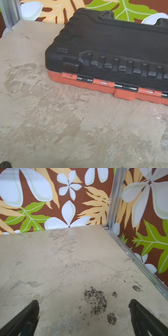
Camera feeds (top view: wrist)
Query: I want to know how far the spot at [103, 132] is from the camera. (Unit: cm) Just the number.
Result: 23.2
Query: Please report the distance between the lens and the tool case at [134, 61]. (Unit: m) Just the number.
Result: 0.241
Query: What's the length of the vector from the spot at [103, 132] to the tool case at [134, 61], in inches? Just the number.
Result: 4.0
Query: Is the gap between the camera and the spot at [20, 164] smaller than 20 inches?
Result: Yep.
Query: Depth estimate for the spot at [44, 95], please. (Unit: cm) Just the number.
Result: 27.7
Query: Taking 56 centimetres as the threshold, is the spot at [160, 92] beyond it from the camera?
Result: Nope.
